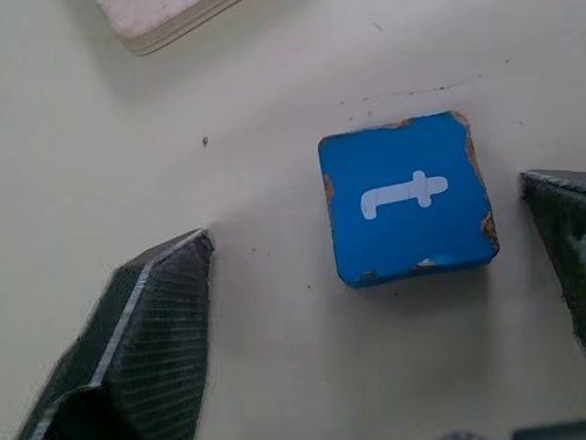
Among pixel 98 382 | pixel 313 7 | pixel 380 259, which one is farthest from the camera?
pixel 313 7

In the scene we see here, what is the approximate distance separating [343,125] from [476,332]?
53 mm

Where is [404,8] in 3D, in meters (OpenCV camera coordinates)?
(0.027, -0.050, 0.117)

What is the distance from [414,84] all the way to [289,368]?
6.8 centimetres

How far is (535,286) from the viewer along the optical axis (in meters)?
0.099

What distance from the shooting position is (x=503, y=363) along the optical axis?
96 mm

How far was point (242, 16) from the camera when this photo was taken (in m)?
0.123

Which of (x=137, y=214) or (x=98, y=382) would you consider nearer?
(x=98, y=382)

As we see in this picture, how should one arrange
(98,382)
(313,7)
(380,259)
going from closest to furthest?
(98,382), (380,259), (313,7)

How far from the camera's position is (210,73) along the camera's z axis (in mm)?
122

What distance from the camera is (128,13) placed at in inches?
4.57

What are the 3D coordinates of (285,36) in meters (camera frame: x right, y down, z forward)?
(-0.002, -0.044, 0.120)

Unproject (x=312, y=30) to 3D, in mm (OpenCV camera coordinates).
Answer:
(5, -46, 120)

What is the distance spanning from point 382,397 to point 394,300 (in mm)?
19

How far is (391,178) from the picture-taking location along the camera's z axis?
9.4cm

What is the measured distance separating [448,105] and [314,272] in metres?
0.048

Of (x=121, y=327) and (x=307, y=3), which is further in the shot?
(x=307, y=3)

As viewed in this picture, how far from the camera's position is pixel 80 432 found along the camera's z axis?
63 millimetres

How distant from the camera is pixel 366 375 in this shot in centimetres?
10.0

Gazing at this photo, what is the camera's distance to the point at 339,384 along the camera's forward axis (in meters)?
0.100

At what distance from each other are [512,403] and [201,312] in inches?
2.36

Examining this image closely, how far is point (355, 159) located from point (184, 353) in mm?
46
